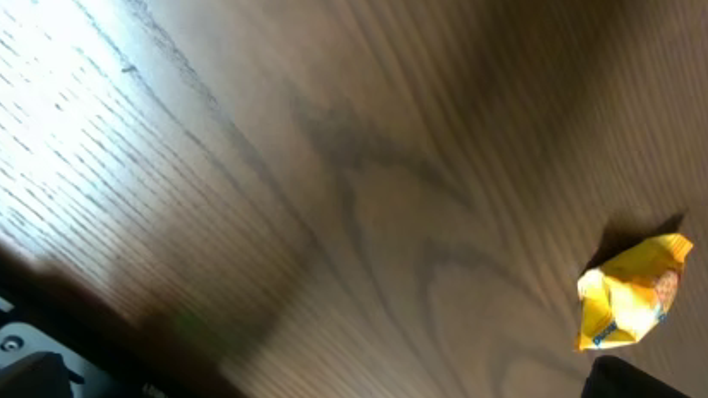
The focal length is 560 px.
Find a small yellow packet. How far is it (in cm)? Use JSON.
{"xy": [635, 289], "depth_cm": 32.3}
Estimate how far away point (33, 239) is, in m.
0.27
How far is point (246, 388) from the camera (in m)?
0.35
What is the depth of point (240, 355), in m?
0.34
